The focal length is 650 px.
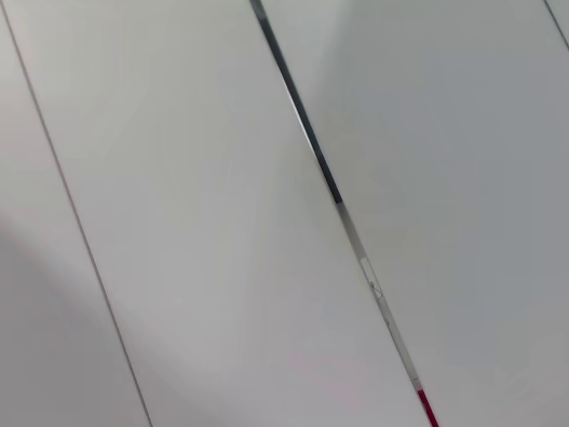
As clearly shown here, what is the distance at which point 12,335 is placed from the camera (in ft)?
2.963

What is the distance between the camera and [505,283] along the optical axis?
78.3cm

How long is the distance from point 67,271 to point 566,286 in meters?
0.635

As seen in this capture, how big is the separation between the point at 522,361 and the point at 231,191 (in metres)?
0.414

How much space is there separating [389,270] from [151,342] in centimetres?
32.7

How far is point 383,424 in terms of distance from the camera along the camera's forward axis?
807mm

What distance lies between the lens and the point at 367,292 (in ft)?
2.683

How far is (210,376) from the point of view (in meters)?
0.853

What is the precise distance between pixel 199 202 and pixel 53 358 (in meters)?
0.290

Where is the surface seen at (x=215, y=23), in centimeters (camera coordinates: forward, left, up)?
(86.6, 9.1, 25.1)

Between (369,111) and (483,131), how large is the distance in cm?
13.9

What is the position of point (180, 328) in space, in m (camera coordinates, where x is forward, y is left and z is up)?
(0.862, 0.136, -0.151)

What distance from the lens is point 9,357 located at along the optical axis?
903 millimetres

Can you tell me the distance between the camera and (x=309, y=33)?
836mm

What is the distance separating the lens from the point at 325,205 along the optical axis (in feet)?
2.727

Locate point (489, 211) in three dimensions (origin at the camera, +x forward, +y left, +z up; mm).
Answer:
(788, -247, 2)

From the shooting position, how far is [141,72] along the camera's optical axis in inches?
34.75

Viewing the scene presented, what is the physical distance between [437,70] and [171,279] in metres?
0.433
